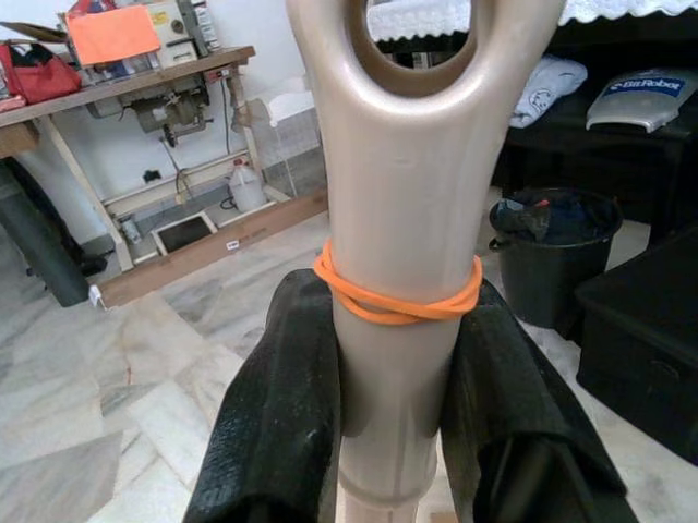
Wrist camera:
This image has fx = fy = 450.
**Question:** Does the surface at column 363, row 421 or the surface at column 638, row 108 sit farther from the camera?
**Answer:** surface at column 638, row 108

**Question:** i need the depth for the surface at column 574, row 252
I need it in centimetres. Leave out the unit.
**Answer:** 91.6

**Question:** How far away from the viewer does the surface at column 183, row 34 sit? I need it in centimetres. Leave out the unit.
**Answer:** 156.2

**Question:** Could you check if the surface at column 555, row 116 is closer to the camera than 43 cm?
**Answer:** no

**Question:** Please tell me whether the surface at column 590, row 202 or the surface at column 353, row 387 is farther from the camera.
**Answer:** surface at column 590, row 202

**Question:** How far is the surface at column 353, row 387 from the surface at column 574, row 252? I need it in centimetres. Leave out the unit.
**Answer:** 96.4

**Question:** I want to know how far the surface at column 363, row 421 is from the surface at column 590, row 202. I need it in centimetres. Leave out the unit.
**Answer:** 110.9

